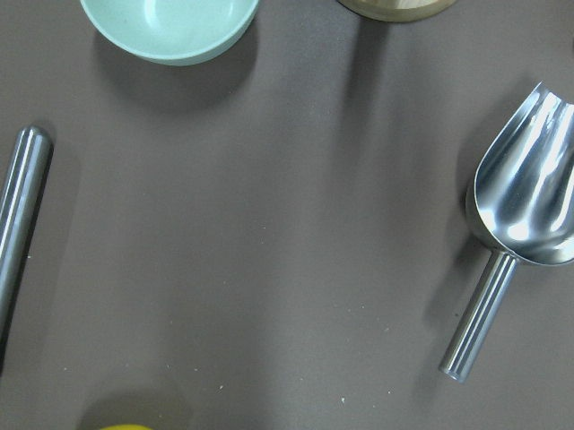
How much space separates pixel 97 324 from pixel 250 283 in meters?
0.128

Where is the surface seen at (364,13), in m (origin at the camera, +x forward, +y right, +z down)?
(0.339, 0.063, -0.164)

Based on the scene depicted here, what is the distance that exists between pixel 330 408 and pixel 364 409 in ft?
0.088

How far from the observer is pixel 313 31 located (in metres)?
0.342

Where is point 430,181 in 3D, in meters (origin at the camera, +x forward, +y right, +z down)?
(0.335, 0.115, -0.026)

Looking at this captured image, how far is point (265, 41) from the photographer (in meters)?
0.342

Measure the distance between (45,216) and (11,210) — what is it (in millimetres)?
25

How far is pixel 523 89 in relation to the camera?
0.337m

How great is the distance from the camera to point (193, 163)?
1.109 ft

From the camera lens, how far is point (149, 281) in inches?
13.16

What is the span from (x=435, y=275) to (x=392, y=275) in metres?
0.034

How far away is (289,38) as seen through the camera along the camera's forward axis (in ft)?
1.122

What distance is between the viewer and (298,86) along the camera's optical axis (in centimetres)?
34.0

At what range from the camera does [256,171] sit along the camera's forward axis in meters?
0.337

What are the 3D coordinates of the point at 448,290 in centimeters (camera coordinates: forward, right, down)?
(33.1, 12.8, 6.1)

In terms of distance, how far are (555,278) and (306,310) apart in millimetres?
200

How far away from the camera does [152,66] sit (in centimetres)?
34.2

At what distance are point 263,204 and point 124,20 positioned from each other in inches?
7.01
